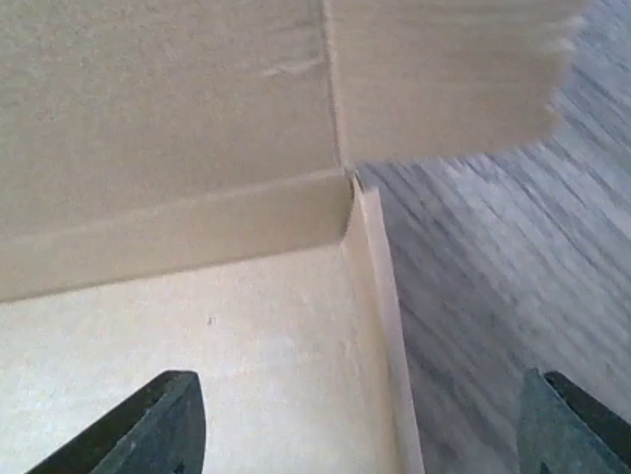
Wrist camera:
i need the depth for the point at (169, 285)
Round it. Depth: 20 centimetres.
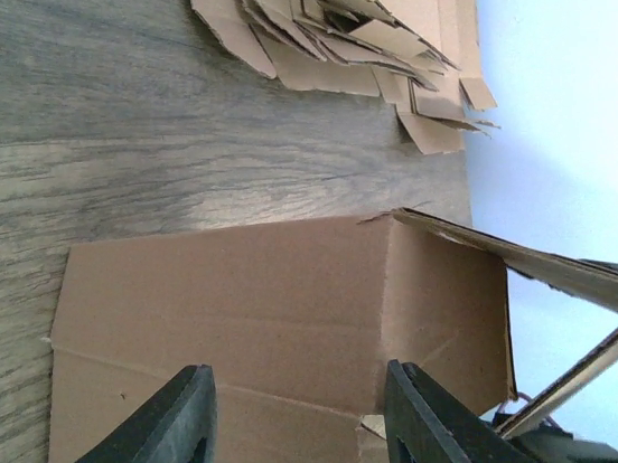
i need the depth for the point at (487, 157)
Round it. Depth: 77 centimetres.
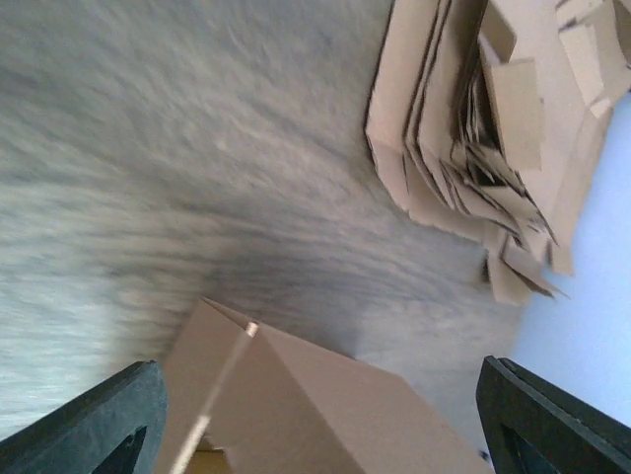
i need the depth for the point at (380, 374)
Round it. Depth: 30 centimetres.
